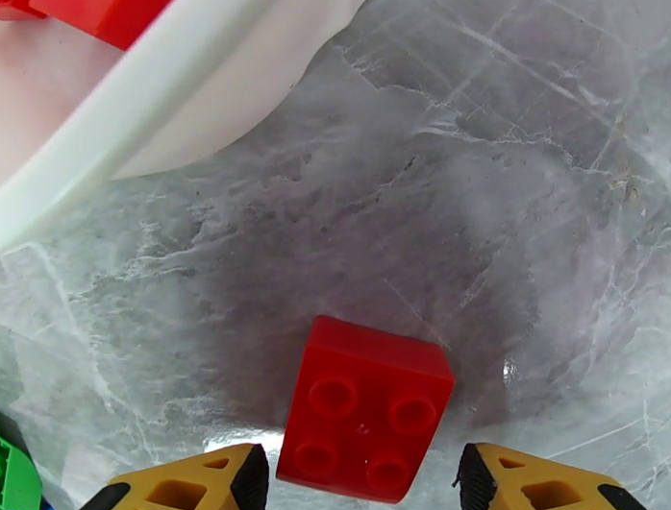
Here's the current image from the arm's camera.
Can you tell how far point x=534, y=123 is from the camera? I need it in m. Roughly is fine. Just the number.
0.08
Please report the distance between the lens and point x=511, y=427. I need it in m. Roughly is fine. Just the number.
0.10
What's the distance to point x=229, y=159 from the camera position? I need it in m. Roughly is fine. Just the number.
0.09
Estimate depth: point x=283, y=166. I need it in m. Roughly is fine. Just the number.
0.09
